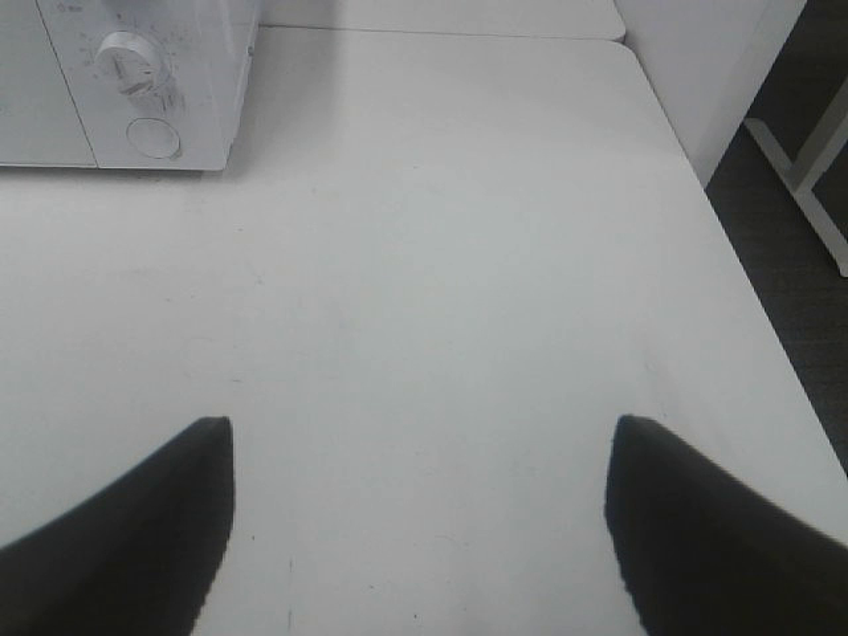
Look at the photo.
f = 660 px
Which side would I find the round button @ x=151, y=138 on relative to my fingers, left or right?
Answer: That's left.
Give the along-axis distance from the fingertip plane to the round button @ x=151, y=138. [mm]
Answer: 388 millimeters along the approach axis.
